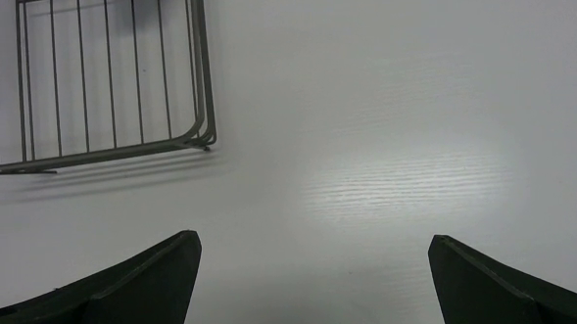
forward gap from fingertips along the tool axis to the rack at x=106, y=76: 30 centimetres
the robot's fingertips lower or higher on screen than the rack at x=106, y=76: lower
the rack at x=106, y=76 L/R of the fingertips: left
